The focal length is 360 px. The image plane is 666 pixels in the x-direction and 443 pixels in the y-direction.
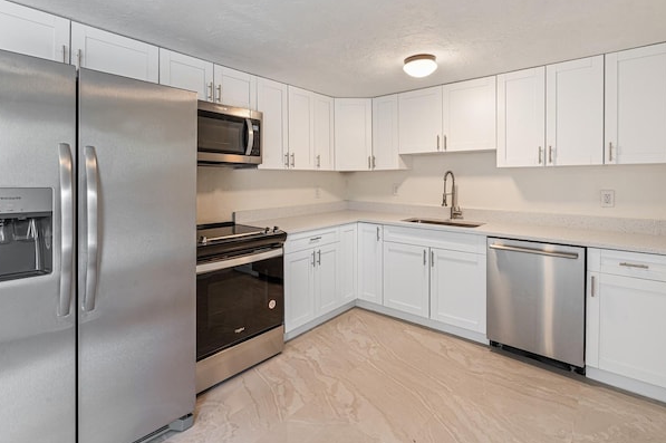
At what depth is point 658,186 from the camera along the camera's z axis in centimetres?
261

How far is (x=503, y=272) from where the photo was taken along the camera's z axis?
2.71 meters

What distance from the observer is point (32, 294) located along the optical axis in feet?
4.60

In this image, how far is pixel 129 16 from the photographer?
6.34 ft

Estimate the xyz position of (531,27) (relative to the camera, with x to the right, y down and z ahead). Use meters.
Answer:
(1.16, -1.13, 2.12)

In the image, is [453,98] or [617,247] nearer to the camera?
[617,247]

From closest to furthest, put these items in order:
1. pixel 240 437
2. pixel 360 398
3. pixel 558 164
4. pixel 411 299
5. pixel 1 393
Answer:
pixel 1 393 < pixel 240 437 < pixel 360 398 < pixel 558 164 < pixel 411 299

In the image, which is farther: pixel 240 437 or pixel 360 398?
pixel 360 398

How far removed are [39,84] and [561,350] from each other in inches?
127

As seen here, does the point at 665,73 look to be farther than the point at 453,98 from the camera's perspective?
No

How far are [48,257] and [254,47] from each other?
172cm

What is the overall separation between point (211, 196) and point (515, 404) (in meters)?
2.61

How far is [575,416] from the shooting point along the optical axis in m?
2.03

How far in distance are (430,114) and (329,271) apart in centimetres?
175

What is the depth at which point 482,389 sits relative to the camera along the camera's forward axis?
2297 millimetres

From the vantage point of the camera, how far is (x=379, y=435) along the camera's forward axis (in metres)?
1.90

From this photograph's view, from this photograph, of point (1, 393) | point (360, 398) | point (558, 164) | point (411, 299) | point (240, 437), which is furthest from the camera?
point (411, 299)

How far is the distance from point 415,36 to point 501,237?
1.55 metres

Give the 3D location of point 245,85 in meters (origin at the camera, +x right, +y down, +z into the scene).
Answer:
(-0.69, -1.08, 2.87)

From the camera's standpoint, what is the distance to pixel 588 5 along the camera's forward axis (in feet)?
6.12

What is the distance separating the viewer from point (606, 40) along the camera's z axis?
2305 mm

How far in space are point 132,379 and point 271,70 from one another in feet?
7.60

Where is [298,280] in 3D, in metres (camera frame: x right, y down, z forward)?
(-0.29, 0.49, 2.97)
